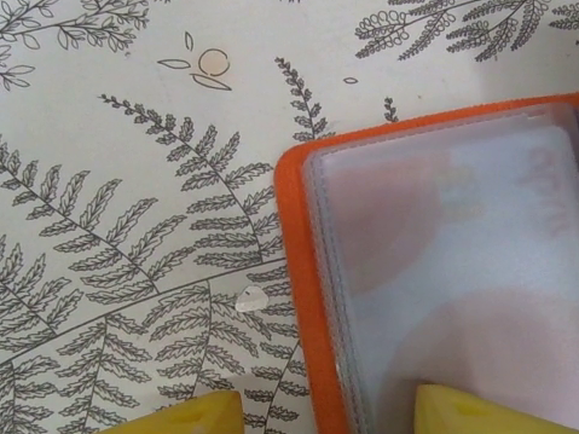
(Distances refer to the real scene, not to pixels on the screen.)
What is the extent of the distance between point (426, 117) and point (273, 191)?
0.040 meters

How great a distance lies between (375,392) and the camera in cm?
9.4

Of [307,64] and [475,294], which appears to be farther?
[307,64]

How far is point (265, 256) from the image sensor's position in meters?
0.109

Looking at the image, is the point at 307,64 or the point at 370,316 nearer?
the point at 370,316

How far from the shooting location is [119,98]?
11.8cm

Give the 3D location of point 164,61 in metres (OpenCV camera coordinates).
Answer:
(-0.030, -0.038, 0.119)

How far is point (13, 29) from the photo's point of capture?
0.123 metres

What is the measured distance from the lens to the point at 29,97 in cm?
11.9

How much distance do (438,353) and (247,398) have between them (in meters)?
0.043

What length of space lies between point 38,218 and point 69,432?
49 millimetres

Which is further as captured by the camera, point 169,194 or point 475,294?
point 169,194

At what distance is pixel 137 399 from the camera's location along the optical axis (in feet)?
0.344

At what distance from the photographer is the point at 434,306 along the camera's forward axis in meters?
0.093

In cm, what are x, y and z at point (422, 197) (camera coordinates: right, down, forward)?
(2.7, -0.4, 9.5)

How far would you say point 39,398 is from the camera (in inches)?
4.19

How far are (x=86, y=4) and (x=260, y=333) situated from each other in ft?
0.303

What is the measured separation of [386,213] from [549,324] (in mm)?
39

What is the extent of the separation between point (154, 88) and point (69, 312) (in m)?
0.056

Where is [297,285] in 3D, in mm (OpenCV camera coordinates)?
(2, 15, 104)

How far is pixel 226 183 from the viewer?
0.369 ft
